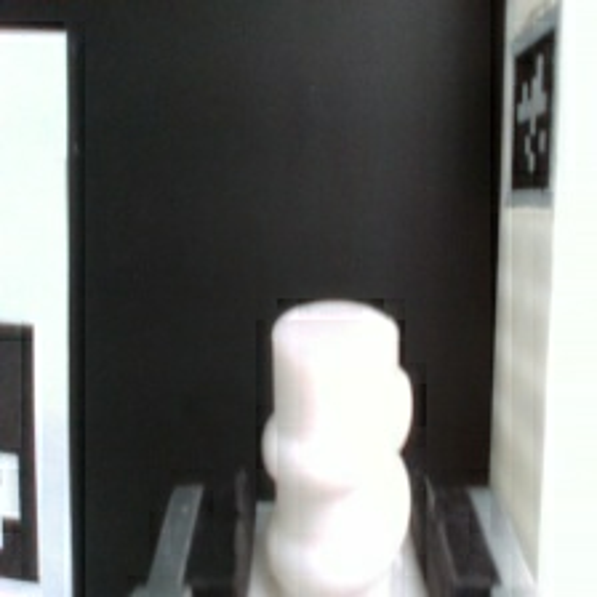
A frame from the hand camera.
<question>Let me know the depth of pixel column 121, row 337. A rough figure will do. Spell it out.</question>
<answer>thirteen centimetres</answer>
<question>Could you tell me how far apart pixel column 166, row 441 and pixel column 358, row 41 really are? A rough figure will do. Spell it out.</question>
<answer>nine centimetres</answer>
<question>Would you say pixel column 358, row 41 sits under 6 centimetres away from the camera?</question>
<answer>no</answer>
<question>Work out how far pixel column 270, row 318 is from the camera's viewpoint. A rough figure will do. Spell it out.</question>
<answer>thirteen centimetres</answer>
<question>Could you estimate how far pixel column 235, row 83 is from the camera? A rough figure will do. Spell it out.</question>
<answer>twelve centimetres</answer>
<question>does the camera sit more than 6.3 centimetres from pixel column 166, row 441</question>
<answer>yes</answer>
<question>What's the distance from my viewpoint to pixel column 163, row 454? A rough figure will do. Spell it out.</question>
<answer>thirteen centimetres</answer>
<question>How far would I have to move to get from pixel column 270, row 318 to pixel column 235, row 83 in a straight line? A rough figure will do. Spell it out.</question>
<answer>four centimetres</answer>
